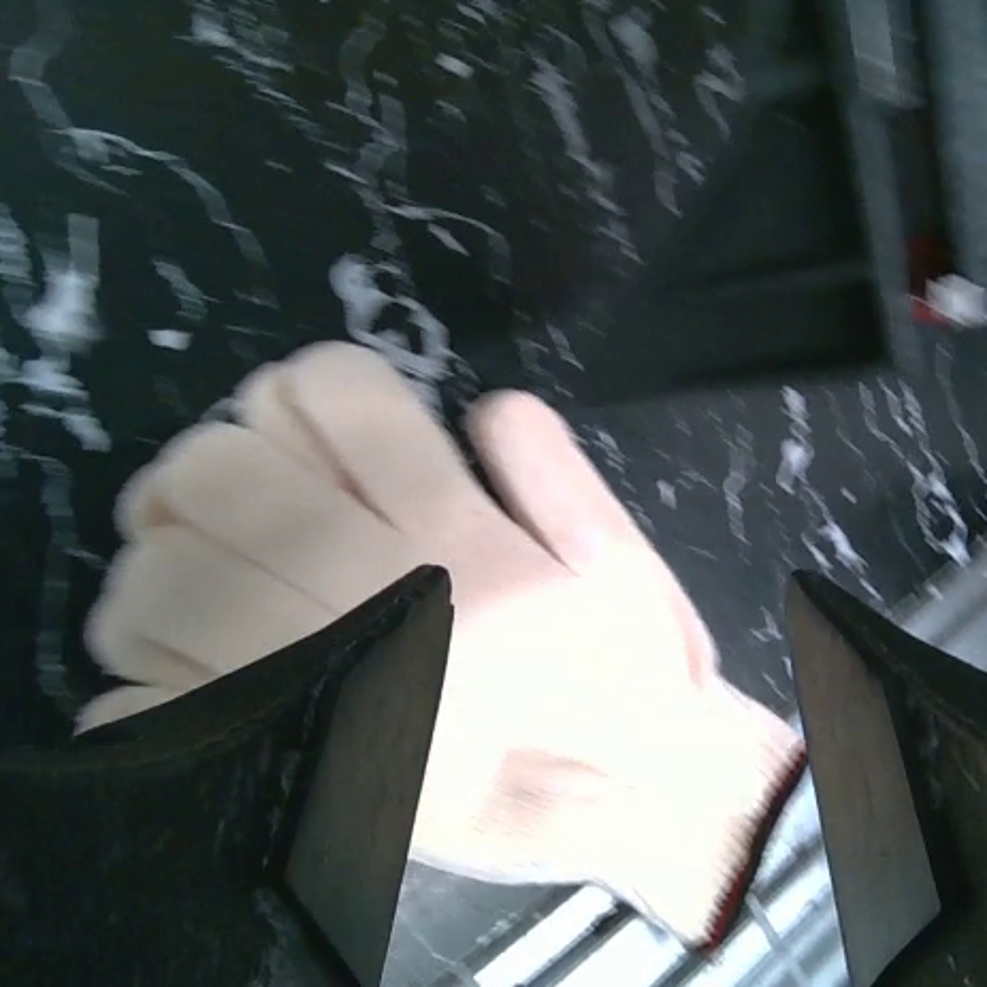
I need the approach-axis distance from the fingertips to the cream glove. Give it in cm. Round it.
=> 2 cm
